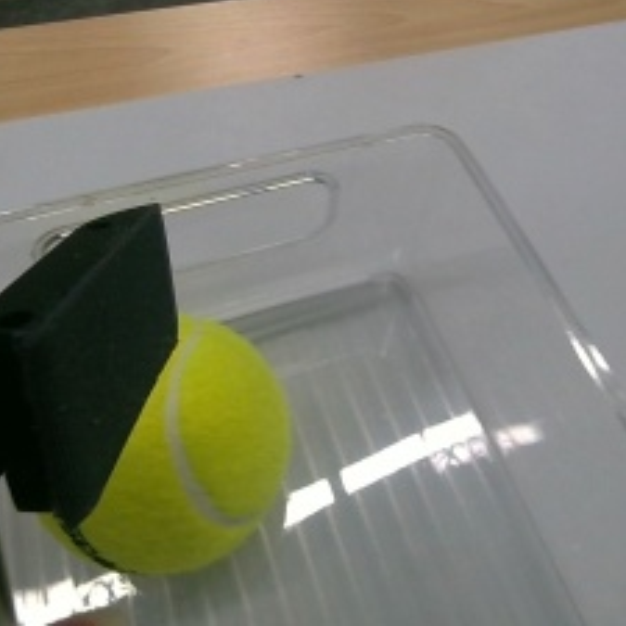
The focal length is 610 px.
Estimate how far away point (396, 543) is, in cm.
18.4
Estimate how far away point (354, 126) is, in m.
0.285
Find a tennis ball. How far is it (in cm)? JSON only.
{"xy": [193, 485], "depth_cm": 13.5}
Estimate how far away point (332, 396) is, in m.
0.208
